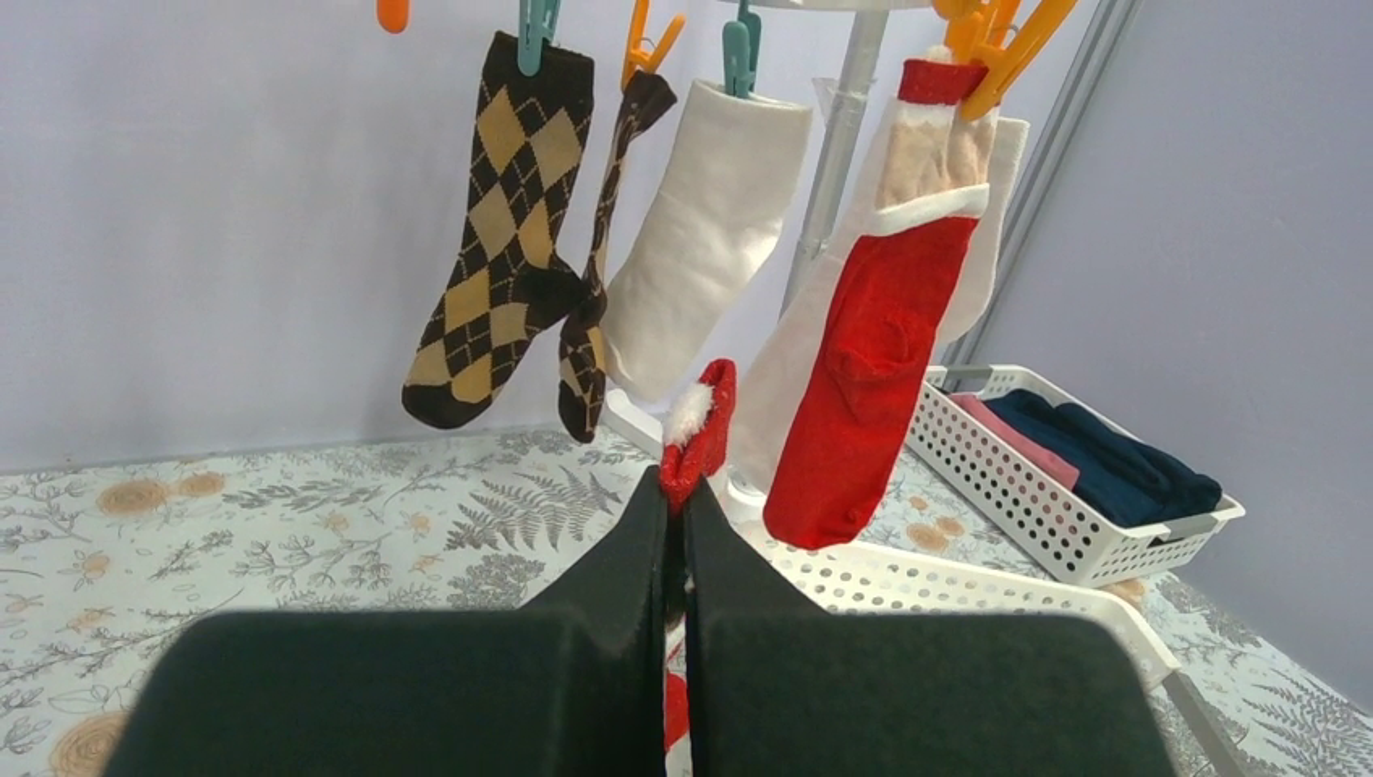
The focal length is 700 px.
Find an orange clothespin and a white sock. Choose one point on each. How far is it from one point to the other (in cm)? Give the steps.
Orange clothespin: at (645, 60), depth ≈ 42.7 cm
White sock: at (713, 225), depth ≈ 46.6 cm
Gap in the image plane ≈ 10.2 cm
Depth gap = 46.6 − 42.7 = 3.9 cm
Distance = √(gap in the image plane² + depth gap²) = √(10.2² + 3.9²) = 10.9 cm
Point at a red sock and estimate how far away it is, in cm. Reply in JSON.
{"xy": [899, 279], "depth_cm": 31.7}
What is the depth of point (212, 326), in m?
0.51
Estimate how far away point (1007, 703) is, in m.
0.03
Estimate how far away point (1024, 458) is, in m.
0.66
